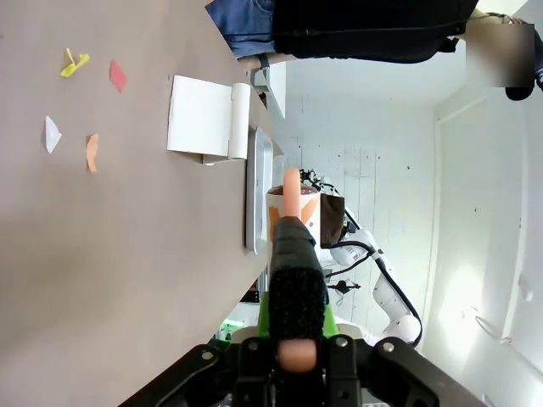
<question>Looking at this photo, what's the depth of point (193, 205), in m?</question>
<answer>~0.470m</answer>
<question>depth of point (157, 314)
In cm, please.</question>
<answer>~35.6cm</answer>
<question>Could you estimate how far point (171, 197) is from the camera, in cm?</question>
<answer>~39.5cm</answer>
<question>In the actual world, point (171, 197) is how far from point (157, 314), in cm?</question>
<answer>~15.4cm</answer>
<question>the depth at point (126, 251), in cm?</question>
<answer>~29.4cm</answer>
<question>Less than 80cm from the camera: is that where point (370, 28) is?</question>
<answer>Yes</answer>
